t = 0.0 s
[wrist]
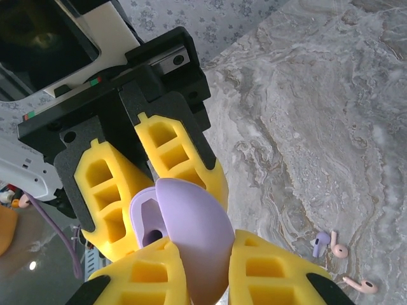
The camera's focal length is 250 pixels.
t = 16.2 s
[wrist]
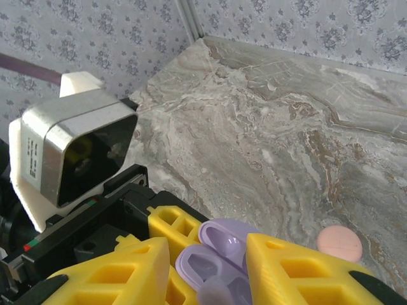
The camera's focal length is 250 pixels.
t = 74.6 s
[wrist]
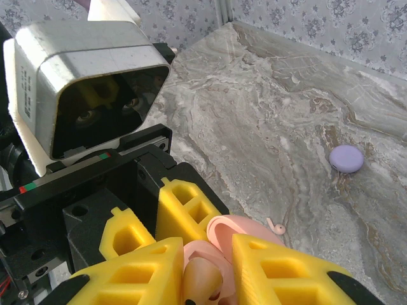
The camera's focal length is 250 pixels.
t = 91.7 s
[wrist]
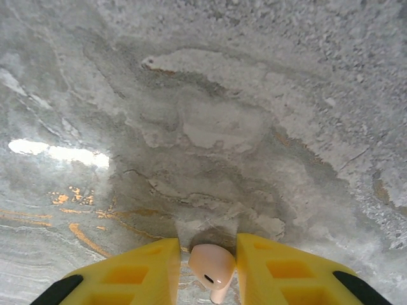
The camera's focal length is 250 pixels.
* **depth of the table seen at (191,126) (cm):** 7.0
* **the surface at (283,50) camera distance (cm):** 6.3
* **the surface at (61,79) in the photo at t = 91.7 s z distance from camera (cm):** 6.2
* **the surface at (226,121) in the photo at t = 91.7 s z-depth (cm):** 7.1
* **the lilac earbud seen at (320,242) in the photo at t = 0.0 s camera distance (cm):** 31.1
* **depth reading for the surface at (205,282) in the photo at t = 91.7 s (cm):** 8.8
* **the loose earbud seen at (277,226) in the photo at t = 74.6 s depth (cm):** 37.3
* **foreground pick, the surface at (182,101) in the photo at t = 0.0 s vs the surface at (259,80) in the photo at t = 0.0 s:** surface at (182,101) in the photo at t = 0.0 s
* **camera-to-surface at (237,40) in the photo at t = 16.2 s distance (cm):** 70.3
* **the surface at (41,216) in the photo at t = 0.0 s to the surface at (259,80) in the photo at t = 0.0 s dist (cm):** 69.3
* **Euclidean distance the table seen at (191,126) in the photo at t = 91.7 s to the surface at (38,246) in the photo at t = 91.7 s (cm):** 7.0
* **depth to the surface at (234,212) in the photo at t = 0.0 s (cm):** 40.2
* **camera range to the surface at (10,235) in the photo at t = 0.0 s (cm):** 70.3
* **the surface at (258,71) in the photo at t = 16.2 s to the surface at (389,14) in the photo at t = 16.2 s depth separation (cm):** 16.3
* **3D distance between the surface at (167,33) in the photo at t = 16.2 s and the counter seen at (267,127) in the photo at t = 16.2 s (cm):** 48.0
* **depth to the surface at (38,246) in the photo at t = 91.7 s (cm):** 8.7
